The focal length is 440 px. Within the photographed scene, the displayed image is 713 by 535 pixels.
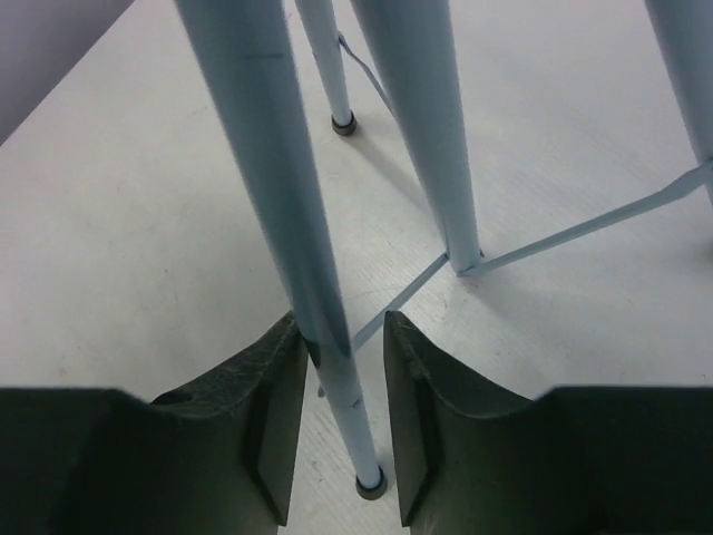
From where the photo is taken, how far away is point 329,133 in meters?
0.36

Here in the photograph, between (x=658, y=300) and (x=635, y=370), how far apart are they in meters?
0.04

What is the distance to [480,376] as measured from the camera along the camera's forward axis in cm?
8.9

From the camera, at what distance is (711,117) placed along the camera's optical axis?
6.44 inches

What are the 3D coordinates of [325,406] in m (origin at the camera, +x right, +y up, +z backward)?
(-0.020, -0.098, -0.307)

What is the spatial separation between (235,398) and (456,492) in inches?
1.48

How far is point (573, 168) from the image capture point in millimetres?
296

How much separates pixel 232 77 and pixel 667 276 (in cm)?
28.7

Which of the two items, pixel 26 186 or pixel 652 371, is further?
pixel 26 186

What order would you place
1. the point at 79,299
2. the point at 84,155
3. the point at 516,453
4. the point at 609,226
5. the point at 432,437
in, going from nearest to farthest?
1. the point at 516,453
2. the point at 432,437
3. the point at 609,226
4. the point at 79,299
5. the point at 84,155

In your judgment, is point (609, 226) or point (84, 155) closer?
point (609, 226)

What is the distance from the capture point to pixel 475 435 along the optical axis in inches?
1.88

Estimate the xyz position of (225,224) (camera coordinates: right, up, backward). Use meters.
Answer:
(-0.109, 0.035, -0.371)

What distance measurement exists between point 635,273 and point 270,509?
26.6 cm

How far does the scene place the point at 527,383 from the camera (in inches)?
10.68

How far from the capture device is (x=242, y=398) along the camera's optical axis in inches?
2.89

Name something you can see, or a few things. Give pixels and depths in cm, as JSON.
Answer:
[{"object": "music stand", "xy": [247, 134], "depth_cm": 7.7}]

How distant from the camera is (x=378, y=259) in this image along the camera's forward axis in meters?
0.32
